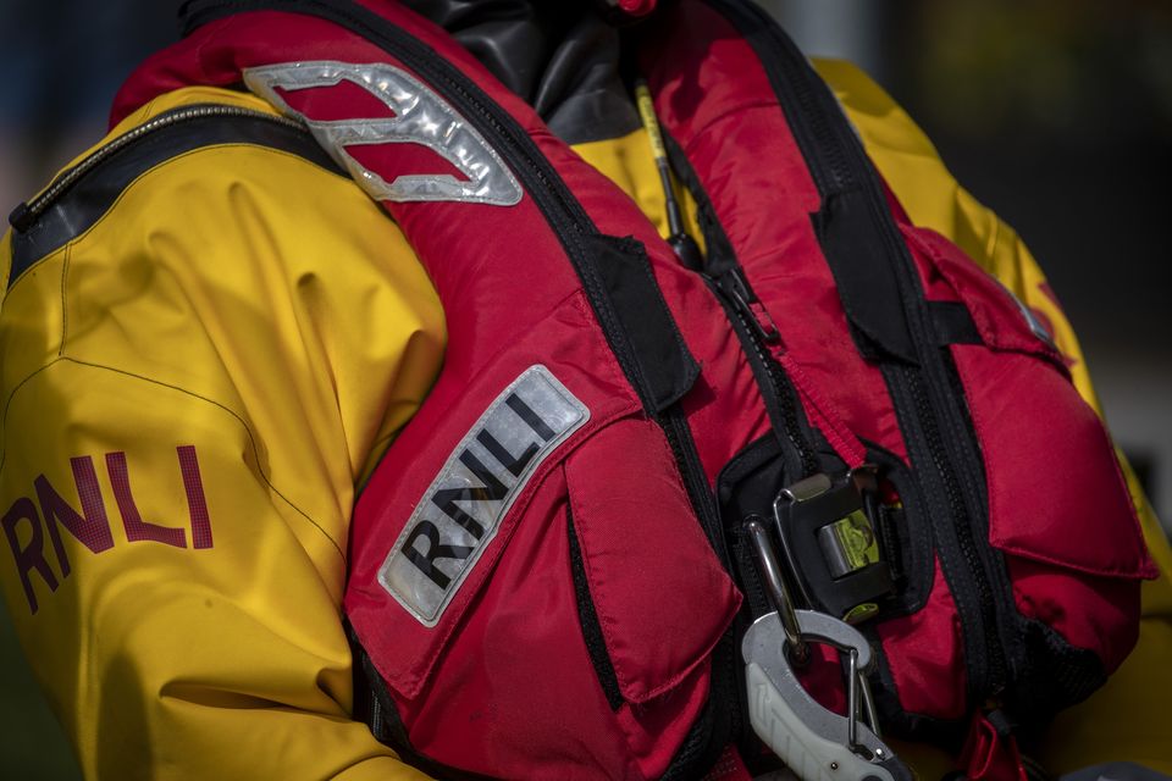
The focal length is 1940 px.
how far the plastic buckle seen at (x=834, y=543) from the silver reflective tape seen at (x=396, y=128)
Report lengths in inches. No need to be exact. around 13 in
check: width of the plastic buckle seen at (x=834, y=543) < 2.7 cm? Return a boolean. false
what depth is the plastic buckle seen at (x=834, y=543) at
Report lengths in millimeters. around 1008 mm
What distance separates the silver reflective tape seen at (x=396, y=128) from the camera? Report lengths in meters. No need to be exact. around 1.06 m
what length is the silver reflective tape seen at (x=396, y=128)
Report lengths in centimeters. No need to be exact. around 17 cm
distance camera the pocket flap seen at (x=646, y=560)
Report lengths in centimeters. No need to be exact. around 96 cm
